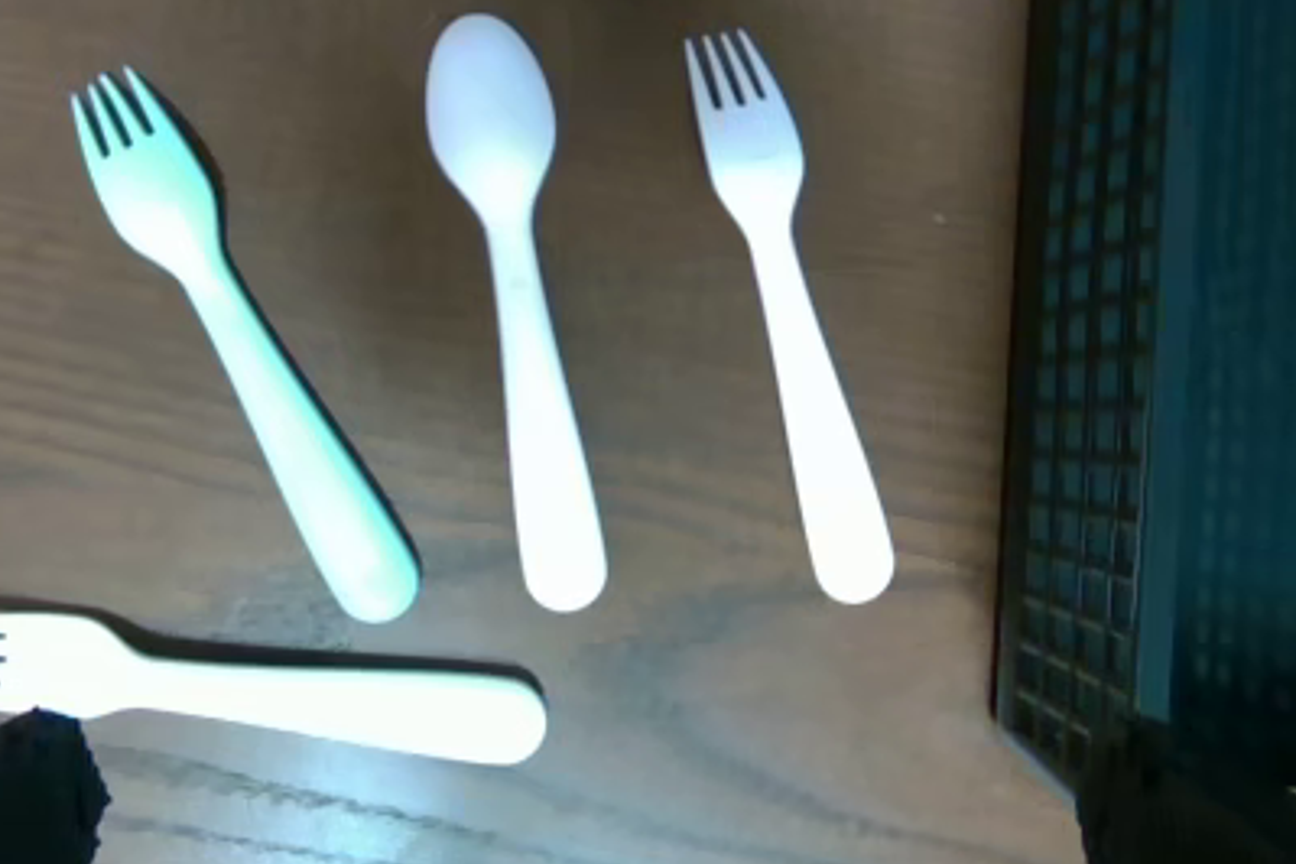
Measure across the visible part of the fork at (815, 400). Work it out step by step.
True size ≈ 15.9 cm
Edge pixels: (724, 34), (865, 598)
Size in the image = √((865 - 724)² + (598 - 34)²) = 581 px
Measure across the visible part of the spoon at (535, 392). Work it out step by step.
True size ≈ 16.2 cm
Edge pixels: (473, 14), (572, 610)
Size in the image = √((572 - 473)² + (610 - 14)²) = 604 px
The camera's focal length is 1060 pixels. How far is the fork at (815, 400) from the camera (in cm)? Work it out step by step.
Depth = focal length × true size / size in the image = 1060 × 15.9 / 581 = 29.0 cm
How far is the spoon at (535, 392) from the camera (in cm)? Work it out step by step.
Depth = focal length × true size / size in the image = 1060 × 16.2 / 604 = 28.4 cm
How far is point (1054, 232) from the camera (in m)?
0.275
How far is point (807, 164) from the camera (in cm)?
29.2
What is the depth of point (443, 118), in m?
0.279
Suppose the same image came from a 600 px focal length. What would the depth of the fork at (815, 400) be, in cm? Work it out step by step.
Depth = focal length × true size / size in the image = 600 × 15.9 / 581 = 16.4 cm
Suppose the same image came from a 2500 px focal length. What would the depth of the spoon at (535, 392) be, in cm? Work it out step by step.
Depth = focal length × true size / size in the image = 2500 × 16.2 / 604 = 67.1 cm
